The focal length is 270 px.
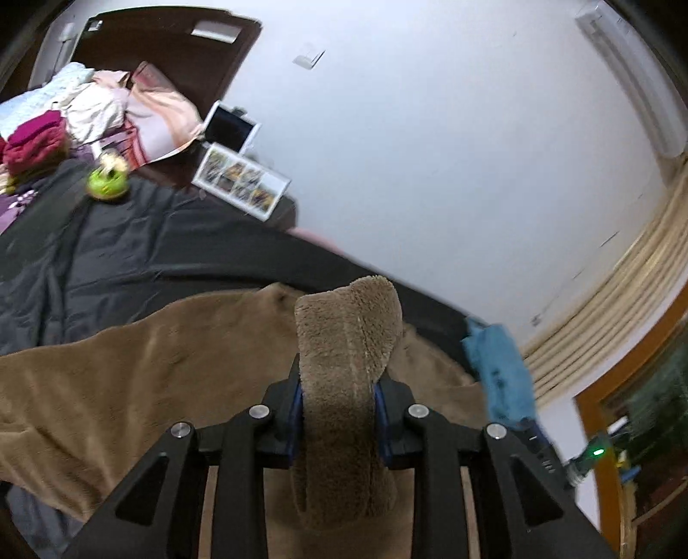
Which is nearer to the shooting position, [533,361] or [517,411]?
[517,411]

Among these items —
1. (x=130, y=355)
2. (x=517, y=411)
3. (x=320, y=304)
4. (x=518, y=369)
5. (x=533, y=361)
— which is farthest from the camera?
(x=533, y=361)

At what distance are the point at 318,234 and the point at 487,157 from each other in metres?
0.763

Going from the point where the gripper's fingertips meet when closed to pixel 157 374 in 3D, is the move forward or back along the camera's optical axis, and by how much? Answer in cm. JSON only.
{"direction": "forward", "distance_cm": 4.5}

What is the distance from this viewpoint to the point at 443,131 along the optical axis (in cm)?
76.9

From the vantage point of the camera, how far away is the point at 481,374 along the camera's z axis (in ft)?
1.596

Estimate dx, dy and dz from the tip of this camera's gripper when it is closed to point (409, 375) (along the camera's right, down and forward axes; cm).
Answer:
(10.3, 8.6, 23.3)

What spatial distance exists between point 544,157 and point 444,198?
0.490 metres

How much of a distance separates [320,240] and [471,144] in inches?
28.51

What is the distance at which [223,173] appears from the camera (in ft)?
2.302

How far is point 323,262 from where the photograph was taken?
45.9cm

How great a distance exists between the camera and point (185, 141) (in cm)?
69.0

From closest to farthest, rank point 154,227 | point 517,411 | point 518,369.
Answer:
point 154,227
point 517,411
point 518,369

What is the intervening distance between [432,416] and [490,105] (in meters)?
1.069

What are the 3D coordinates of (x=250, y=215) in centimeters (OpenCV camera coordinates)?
(-27.6, -24.2, 76.6)

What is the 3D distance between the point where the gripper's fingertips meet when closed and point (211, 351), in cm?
15.3

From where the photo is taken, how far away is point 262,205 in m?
0.759

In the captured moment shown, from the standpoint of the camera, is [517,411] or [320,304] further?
[517,411]

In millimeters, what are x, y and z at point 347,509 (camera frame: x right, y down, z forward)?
(4, 91, 83)

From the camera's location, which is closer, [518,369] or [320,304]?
[320,304]

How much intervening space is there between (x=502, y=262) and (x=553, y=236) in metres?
0.295

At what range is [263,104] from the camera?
0.802 m

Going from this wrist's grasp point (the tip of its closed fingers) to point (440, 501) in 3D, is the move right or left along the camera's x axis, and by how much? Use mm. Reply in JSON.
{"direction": "right", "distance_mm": 23}

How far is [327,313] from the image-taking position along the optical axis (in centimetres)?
11.0

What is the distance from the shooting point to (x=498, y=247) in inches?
38.36

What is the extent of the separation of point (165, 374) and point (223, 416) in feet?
0.201

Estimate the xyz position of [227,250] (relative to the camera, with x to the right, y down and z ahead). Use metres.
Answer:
(-0.157, -0.061, 0.346)
